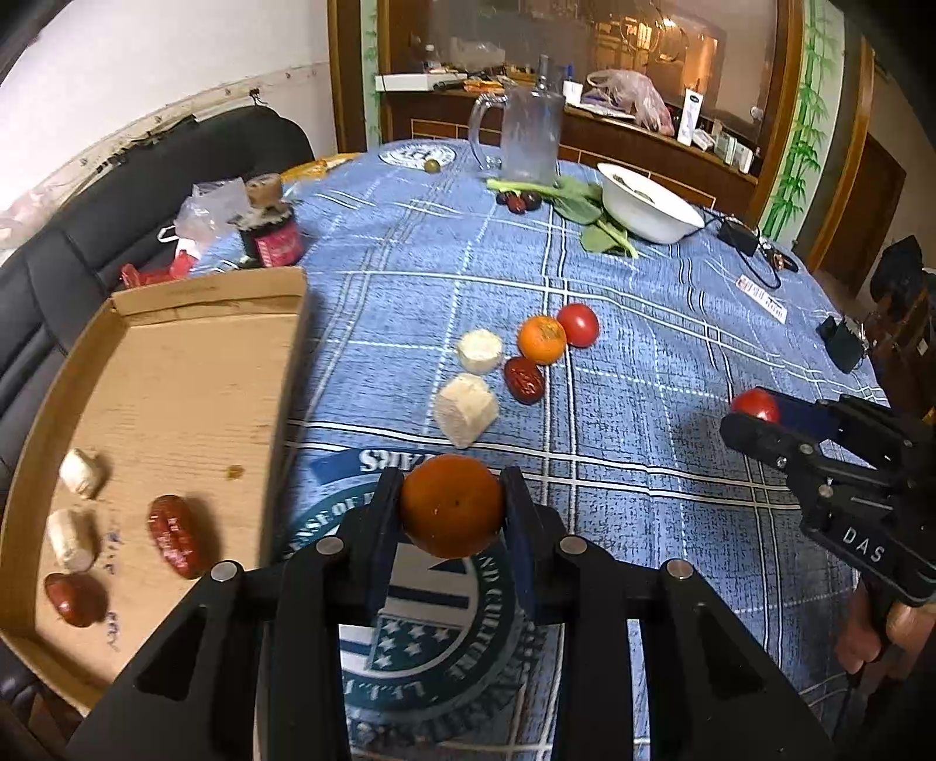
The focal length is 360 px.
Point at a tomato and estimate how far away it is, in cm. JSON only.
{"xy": [578, 325], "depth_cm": 23.5}
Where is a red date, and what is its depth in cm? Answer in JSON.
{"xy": [524, 379], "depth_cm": 20.7}
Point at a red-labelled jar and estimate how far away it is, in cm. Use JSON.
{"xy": [269, 232], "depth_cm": 26.9}
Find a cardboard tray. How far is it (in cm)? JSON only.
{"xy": [175, 363], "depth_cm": 21.2}
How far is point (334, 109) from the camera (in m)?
1.080
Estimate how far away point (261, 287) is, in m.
0.236
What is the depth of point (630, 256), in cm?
33.6
